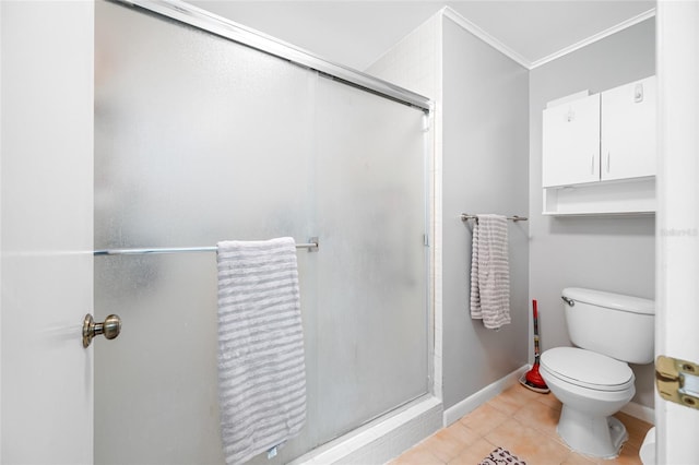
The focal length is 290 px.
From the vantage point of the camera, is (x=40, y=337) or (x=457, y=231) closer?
(x=40, y=337)

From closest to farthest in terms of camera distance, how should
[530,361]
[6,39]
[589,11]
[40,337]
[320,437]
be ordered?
[6,39], [40,337], [320,437], [589,11], [530,361]

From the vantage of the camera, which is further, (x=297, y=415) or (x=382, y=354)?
(x=382, y=354)

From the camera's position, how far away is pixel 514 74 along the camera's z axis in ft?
6.73

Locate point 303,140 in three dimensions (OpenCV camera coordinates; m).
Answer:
(-0.19, -0.38, 1.22)

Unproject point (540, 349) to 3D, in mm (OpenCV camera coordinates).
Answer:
(1401, 863, 2143)

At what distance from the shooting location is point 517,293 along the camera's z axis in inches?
82.2

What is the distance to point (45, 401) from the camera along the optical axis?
0.39m

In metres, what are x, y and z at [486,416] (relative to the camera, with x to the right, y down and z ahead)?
(0.81, 1.09, 1.73)

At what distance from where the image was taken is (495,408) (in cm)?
180

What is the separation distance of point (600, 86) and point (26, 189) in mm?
2619

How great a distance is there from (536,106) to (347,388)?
7.49 ft

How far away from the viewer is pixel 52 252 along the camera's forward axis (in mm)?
432

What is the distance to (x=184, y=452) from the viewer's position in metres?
0.98

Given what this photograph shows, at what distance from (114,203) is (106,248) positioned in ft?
0.44

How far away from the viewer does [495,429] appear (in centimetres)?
161

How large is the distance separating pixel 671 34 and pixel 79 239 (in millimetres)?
972

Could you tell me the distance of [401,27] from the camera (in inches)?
68.9

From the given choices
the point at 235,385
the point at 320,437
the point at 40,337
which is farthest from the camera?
the point at 320,437

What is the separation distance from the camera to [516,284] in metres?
2.08

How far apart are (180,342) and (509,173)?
211cm

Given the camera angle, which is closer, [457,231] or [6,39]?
[6,39]

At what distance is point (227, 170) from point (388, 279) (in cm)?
93
